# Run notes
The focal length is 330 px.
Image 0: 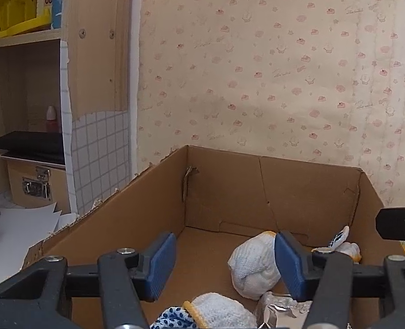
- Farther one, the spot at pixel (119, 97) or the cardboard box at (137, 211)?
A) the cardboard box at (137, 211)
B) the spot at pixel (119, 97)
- B
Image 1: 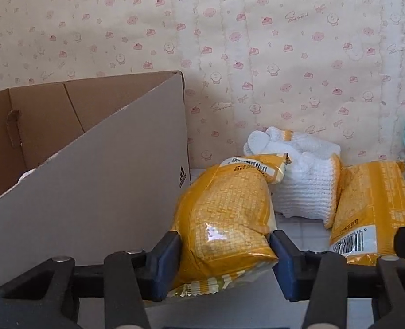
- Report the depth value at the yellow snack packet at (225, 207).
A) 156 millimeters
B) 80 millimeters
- A
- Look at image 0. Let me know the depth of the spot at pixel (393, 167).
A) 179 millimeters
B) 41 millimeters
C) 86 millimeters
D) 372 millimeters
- D
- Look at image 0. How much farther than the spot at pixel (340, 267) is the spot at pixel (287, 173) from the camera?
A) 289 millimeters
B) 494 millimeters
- A
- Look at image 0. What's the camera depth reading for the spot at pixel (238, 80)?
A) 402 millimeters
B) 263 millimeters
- A
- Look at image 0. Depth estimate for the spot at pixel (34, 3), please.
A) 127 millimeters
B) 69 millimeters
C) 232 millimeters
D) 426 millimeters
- D
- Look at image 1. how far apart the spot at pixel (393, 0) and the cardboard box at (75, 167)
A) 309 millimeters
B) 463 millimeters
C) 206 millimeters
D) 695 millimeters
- A
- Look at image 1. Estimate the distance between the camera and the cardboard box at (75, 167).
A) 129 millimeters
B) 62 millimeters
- A
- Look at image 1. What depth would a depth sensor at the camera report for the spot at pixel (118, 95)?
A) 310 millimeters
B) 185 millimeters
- A
